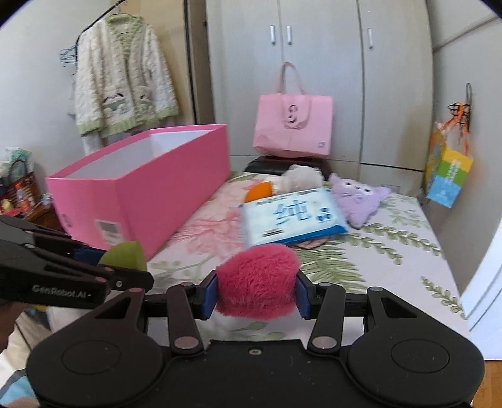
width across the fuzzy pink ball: 44 mm
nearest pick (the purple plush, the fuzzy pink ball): the fuzzy pink ball
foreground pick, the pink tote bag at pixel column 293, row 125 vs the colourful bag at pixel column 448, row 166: the colourful bag
